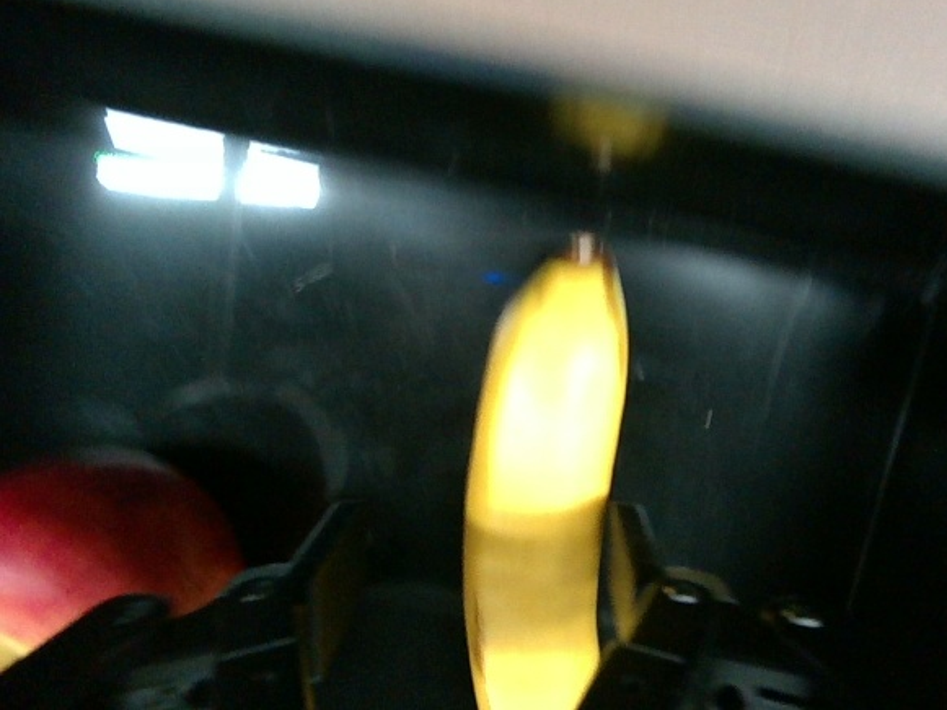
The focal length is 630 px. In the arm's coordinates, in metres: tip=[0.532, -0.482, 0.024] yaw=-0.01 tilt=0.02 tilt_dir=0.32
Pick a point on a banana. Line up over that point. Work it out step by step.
Banana: pixel (556, 368)
Spot straight below the gripper: (487, 564)
Gap right in the picture ≈ 0.018 m
Gap up in the picture ≈ 0.054 m
Picture right, in the arm's axes = (cos(yaw), sin(yaw)) = (cos(-0.01), sin(-0.01)) = (1.000, -0.010)
Picture up, in the arm's axes = (-sin(yaw), cos(yaw)) = (0.010, 1.000)
Move = gap right × picture right + gap up × picture up = 0.018 × (1.000, -0.010) + 0.054 × (0.010, 1.000) = (0.019, 0.054) m
Target = tip + move = (0.532, -0.482) + (0.019, 0.054) = (0.551, -0.428) m
Distance to move = √(0.019² + 0.054²) = 0.057 m
Already lined up (within 0.02 m)? 0.057 ≥ 0.02, so no
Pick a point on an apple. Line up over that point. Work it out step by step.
Apple: pixel (100, 523)
Spot straight below the gripper: (487, 564)
Gap right in the picture ≈ -0.080 m
Gap up in the picture ≈ 0.024 m
Picture right, in the arm's axes = (cos(yaw), sin(yaw)) = (cos(-0.01), sin(-0.01)) = (1.000, -0.010)
Picture up, in the arm's axes = (-sin(yaw), cos(yaw)) = (0.010, 1.000)
Move = gap right × picture right + gap up × picture up = -0.080 × (1.000, -0.010) + 0.024 × (0.010, 1.000) = (-0.080, 0.025) m
Target = tip + move = (0.532, -0.482) + (-0.080, 0.025) = (0.452, -0.457) m
Distance to move = √((-0.080)² + 0.025²) = 0.084 m
Already lined up (within 0.02 m)? 0.084 ≥ 0.02, so no
